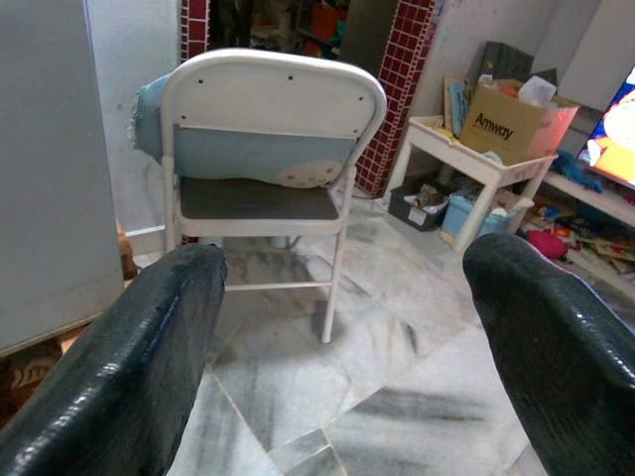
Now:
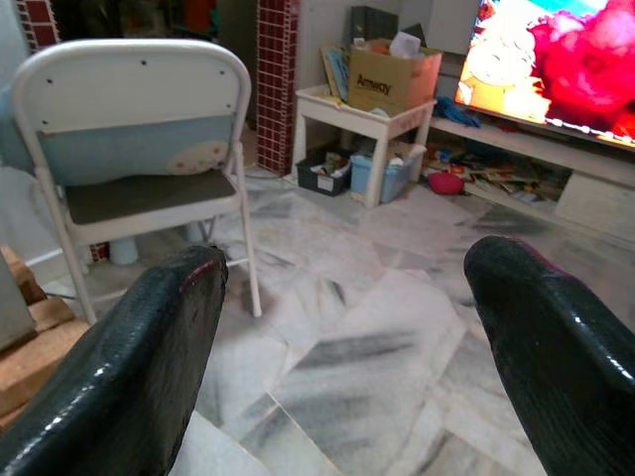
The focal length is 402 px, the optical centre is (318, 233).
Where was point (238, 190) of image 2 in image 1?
[341, 214]
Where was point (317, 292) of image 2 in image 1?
[390, 331]
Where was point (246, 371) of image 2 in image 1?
[304, 398]
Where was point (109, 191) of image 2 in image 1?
[219, 190]
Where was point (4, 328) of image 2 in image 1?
[101, 301]
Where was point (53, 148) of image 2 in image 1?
[182, 141]
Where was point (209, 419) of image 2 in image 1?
[259, 440]
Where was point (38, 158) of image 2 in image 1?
[167, 147]
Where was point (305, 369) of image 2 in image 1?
[363, 413]
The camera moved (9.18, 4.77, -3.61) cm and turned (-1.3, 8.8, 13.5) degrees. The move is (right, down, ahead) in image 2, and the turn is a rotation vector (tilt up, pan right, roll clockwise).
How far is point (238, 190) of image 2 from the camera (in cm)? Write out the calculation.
In image 1: (341, 214)
Lens distortion: small
With the camera's turn undone = (341, 214) rotated by (1.3, -8.8, -13.5) degrees = (273, 207)
Shift in x = 273 - 238 = 35 px
Pixels from centre = 273 - 318 = -45 px
Depth = (focal length * move right - pixels from centre * move ahead) / shift = (402 * 9.18 - (-45) * (-3.61)) / 35 = (3690.36 - 162.45) / 35 = 3527.91 / 35 = 100.8 cm
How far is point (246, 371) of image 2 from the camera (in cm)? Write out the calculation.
In image 1: (304, 398)
Lens distortion: small
With the camera's turn undone = (304, 398) rotated by (1.3, -8.8, -13.5) degrees = (281, 395)
Shift in x = 281 - 246 = 35 px
Pixels from centre = 281 - 318 = -37 px
Depth = (focal length * move right - pixels from centre * move ahead) / shift = (402 * 9.18 - (-37) * (-3.61)) / 35 = (3690.36 - 133.57) / 35 = 3556.79 / 35 = 101.6 cm
